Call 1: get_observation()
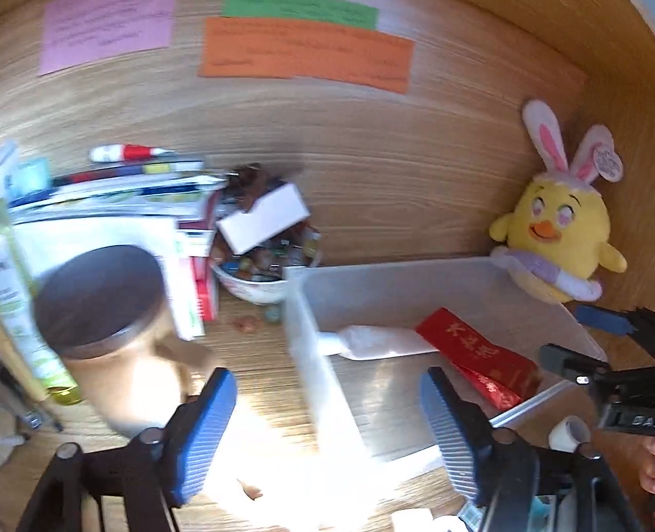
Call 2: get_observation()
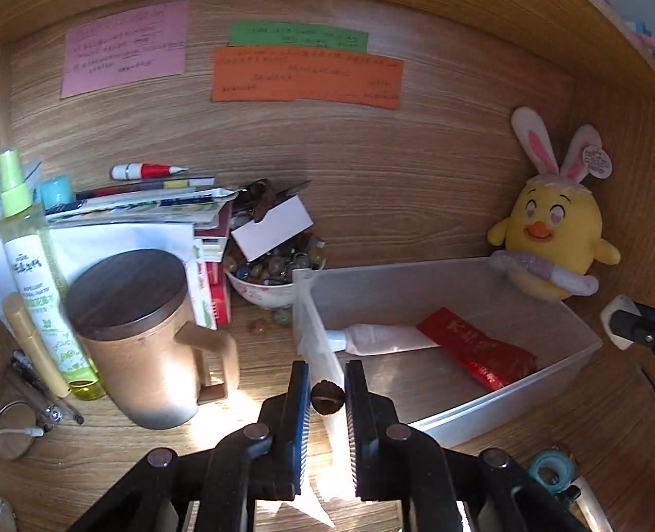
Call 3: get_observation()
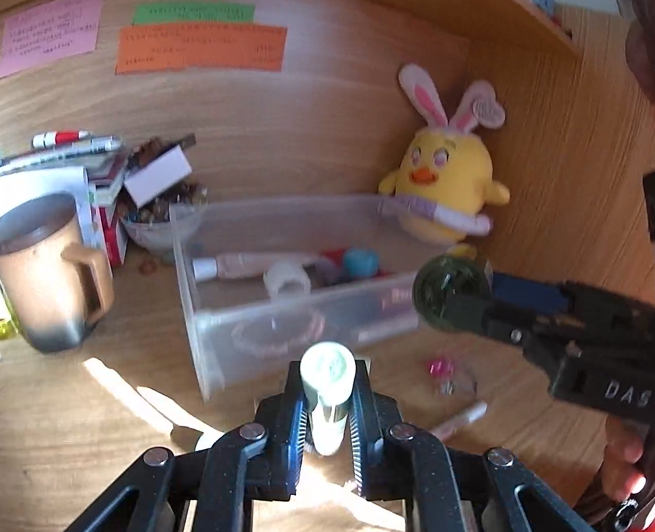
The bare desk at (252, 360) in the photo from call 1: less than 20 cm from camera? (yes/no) no
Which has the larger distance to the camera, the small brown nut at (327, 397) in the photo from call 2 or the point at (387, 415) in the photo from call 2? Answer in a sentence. The small brown nut at (327, 397) in the photo from call 2 is deeper.
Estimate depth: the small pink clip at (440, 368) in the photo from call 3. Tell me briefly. 25.8 cm from the camera.
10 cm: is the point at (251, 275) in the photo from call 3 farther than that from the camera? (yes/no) yes
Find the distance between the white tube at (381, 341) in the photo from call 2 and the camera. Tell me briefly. 29.0 cm.
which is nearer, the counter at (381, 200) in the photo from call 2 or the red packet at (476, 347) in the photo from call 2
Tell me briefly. The red packet, it seems.
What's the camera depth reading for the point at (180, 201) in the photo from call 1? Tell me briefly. Maybe 19.2 cm.
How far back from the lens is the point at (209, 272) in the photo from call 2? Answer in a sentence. It's roughly 26.3 cm from the lens.
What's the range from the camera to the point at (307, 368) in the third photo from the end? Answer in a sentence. I'd estimate 20.5 cm.
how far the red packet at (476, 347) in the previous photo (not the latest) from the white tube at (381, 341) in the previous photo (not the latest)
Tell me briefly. Roughly 9.8 cm.
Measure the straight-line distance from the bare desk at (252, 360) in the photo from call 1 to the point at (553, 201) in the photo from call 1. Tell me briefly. Best guess: 39.4 cm.
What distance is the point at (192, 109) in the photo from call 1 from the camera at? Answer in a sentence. It's roughly 25.7 cm from the lens.
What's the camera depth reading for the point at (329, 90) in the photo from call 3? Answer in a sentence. That's 39.5 cm.
